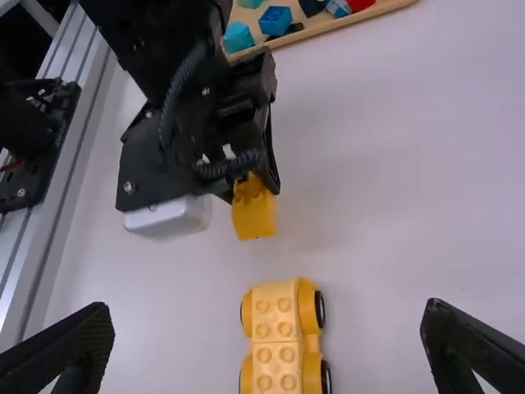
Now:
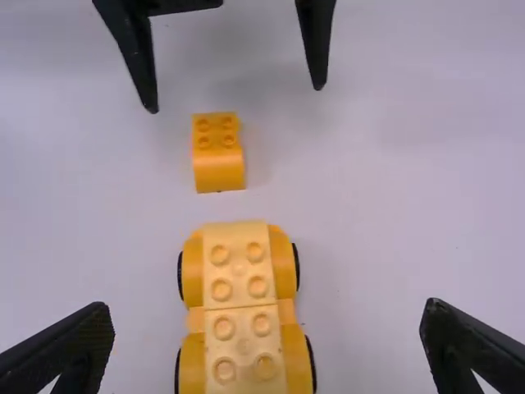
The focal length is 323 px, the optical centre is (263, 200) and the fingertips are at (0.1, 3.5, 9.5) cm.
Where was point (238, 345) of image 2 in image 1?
[272, 367]
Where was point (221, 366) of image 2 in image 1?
[261, 380]
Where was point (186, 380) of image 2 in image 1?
[244, 386]
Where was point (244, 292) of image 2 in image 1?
[276, 332]
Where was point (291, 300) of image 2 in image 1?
[315, 334]
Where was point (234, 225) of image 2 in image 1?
[272, 283]
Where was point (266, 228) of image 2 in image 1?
[292, 287]
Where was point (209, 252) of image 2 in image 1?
[255, 304]
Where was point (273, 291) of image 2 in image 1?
[295, 332]
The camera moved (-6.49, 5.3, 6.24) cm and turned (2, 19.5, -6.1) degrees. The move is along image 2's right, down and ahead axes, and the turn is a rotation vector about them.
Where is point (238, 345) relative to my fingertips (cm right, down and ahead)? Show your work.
Same point in image 1: (272, 367)
Lens distortion: small
Corrected for the turn = (272, 367) rotated by (-2, -19.5, 6.1) degrees = (137, 386)
Disparity in x = 137 - 238 = -101 px
Pixels from centre = 137 - 263 = -126 px
Depth = (focal length * move right - pixels from centre * move ahead) / disparity = (323 * (-6.49) - (-126) * 6.24) / (-101) = (-2096.27 - (-786.24)) / (-101) = -1310.03 / (-101) = 13.0 cm
Right of the camera = (x - centre x) * depth / focal length = (238 - 263) * 13.0 / 323 = -1.0 cm
Down from the camera = (y - centre y) * depth / focal length = (345 - 200) * 13.0 / 323 = 5.8 cm
Offset = (right, down, depth) - fingertips = (-1.0, 5.8, 13.0) - (0.1, 3.5, 9.5) = (-1.1, 2.3, 3.5) cm
Between the fingers? no
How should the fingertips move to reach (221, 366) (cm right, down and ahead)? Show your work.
Same point in image 1: (261, 380)
Lens distortion: small
Corrected for the turn = (261, 380) rotated by (-2, -19.5, 6.1) degrees = (123, 402)
Disparity in x = 123 - 221 = -98 px
Pixels from centre = 123 - 263 = -140 px
Depth = (focal length * move right - pixels from centre * move ahead) / disparity = (323 * (-6.49) - (-140) * 6.24) / (-98) = (-2096.27 - (-873.6)) / (-98) = -1222.67 / (-98) = 12.5 cm
Right of the camera = (x - centre x) * depth / focal length = (221 - 263) * 12.5 / 323 = -1.6 cm
Down from the camera = (y - centre y) * depth / focal length = (366 - 200) * 12.5 / 323 = 6.4 cm
Offset = (right, down, depth) - fingertips = (-1.6, 6.4, 12.5) - (0.1, 3.5, 9.5) = (-1.7, 2.9, 3.0) cm
Between the fingers? no
